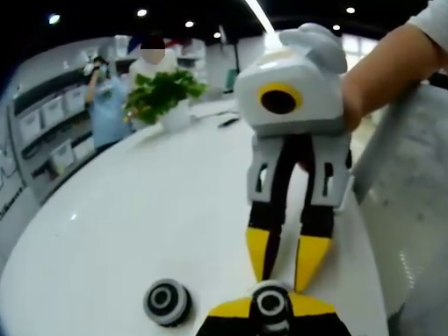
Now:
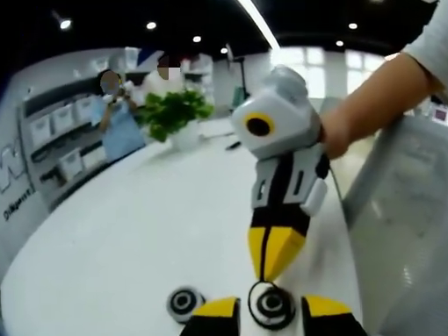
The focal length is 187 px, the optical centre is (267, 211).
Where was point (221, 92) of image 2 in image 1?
[214, 76]
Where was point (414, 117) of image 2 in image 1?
[430, 88]
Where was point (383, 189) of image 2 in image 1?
[394, 165]
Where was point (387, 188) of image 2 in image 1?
[399, 164]
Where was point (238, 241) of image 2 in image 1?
[229, 224]
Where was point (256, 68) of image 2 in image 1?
[250, 51]
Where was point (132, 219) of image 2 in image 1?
[116, 205]
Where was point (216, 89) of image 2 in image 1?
[209, 73]
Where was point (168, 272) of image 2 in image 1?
[149, 262]
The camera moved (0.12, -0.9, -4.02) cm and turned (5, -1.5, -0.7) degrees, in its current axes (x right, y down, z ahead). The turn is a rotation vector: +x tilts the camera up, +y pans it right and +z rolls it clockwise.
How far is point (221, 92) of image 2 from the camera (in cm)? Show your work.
Same point in image 1: (214, 76)
Lens distortion: too large to triangulate
Depth by eye ≈ 424.3 cm
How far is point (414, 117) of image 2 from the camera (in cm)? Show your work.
Same point in image 1: (430, 88)
Lens distortion: too large to triangulate
Depth by eye ≈ 18.5 cm
